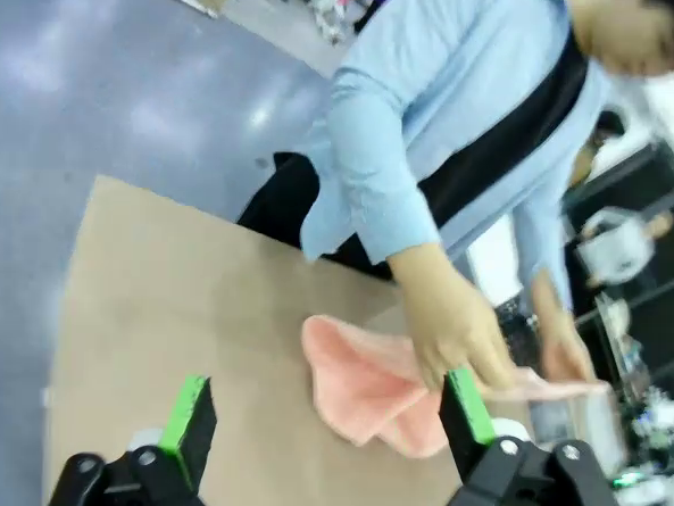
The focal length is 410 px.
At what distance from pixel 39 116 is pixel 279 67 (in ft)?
6.18

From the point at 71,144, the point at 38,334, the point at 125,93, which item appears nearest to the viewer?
the point at 38,334

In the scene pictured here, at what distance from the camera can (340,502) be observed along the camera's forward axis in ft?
1.78

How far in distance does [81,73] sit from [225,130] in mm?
845

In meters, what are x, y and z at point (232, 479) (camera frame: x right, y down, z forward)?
(-0.133, 0.289, 0.460)

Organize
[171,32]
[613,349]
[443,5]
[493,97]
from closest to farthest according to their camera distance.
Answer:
1. [443,5]
2. [493,97]
3. [171,32]
4. [613,349]

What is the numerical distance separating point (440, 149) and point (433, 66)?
0.467 feet

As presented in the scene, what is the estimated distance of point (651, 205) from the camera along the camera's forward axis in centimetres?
391.7

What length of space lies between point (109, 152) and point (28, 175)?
1.283 feet

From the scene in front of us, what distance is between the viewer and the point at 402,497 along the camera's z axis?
2.037ft

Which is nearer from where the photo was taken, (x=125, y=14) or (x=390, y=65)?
(x=390, y=65)

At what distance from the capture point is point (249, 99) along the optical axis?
94.33 inches

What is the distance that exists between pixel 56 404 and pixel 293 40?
3489 mm

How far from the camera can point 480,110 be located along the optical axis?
569 millimetres

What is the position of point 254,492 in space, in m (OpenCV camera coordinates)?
(-0.108, 0.313, 0.467)

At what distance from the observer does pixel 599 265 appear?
2.76 metres

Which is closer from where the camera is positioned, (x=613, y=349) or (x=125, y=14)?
(x=125, y=14)

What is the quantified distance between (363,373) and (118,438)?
425 mm

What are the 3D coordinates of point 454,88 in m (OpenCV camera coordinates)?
(0.168, -0.236, 0.542)

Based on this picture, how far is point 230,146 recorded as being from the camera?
208.0 centimetres

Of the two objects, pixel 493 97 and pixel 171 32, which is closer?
pixel 493 97

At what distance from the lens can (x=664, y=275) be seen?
142.80 inches

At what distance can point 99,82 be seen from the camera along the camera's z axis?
164.7 cm
